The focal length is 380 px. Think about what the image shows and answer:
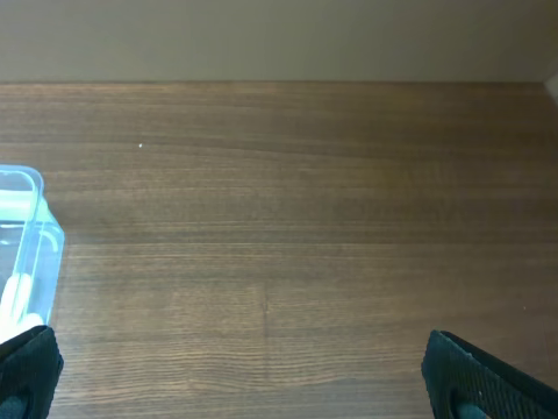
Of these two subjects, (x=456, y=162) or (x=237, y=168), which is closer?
(x=237, y=168)

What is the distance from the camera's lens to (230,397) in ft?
1.118

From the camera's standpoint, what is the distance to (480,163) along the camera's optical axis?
0.531 meters

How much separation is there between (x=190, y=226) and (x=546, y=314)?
1.323 feet

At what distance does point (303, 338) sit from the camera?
379mm

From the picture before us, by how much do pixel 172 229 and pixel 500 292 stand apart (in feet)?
1.215

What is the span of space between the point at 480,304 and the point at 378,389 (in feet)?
0.509

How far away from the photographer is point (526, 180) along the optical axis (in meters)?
0.530

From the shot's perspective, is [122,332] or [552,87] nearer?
[122,332]

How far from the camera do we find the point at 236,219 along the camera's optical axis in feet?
1.397

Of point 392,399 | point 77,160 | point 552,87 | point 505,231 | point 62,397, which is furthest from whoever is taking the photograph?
point 552,87

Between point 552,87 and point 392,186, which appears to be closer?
point 392,186

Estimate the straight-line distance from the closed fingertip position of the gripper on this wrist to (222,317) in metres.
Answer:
0.292

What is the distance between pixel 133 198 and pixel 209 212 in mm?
89

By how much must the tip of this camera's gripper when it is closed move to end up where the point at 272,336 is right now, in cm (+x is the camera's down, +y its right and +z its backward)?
(9.1, 0.3, -27.9)

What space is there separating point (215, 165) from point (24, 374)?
39.0cm

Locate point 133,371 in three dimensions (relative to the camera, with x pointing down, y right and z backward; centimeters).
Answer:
(14.9, -13.4, -33.4)

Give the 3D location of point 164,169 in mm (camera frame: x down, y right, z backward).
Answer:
(-48, -137, -439)

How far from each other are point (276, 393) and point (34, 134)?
1.319ft

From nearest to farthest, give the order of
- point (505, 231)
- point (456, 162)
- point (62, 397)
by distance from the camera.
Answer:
point (62, 397), point (505, 231), point (456, 162)

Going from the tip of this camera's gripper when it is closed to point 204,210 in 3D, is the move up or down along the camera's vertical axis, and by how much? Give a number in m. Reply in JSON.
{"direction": "up", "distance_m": 0.034}

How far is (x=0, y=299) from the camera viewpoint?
339 mm

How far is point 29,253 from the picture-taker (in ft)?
0.949

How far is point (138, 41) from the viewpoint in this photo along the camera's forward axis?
17.23 inches

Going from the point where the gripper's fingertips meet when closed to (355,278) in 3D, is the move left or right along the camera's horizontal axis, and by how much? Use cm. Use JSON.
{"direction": "right", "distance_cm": 9.1}

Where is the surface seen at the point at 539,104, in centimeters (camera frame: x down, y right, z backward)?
(-16.0, 39.3, -60.9)

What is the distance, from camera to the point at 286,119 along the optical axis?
508 millimetres
